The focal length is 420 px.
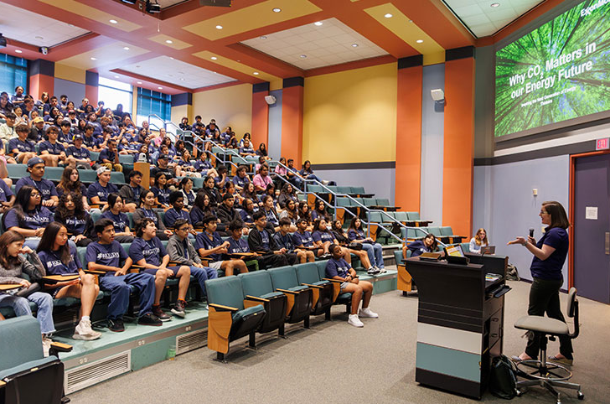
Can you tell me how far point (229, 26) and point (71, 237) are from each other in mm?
6238

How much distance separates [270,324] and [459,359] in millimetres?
1827

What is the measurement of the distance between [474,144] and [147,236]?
7693 millimetres

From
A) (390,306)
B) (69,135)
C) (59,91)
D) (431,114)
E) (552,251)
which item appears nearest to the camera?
(552,251)

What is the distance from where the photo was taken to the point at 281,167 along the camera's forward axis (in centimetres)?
1081

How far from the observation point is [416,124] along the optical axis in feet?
33.8

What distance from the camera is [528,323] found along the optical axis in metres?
3.33

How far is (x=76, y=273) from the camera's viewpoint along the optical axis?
3799mm

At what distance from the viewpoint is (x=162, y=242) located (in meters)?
5.02

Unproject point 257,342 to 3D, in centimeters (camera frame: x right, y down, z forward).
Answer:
(-48, 144, 438)

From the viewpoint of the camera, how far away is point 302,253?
6122 millimetres

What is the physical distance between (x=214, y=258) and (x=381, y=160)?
6930 millimetres

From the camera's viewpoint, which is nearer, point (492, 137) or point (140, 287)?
point (140, 287)

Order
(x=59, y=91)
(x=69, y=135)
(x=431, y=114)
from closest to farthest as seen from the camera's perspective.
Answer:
(x=69, y=135)
(x=431, y=114)
(x=59, y=91)

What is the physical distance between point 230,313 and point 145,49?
9436 millimetres

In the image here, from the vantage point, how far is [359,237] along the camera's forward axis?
26.1 feet

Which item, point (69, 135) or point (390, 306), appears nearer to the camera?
point (390, 306)

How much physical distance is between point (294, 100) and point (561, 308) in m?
9.01

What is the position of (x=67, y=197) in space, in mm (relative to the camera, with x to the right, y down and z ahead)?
(-2563, -51, 4652)

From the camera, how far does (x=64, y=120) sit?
756 cm

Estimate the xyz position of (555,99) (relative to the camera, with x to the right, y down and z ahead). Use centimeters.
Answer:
(442, -180, 730)

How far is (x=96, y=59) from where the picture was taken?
12226mm

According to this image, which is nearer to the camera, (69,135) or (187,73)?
(69,135)
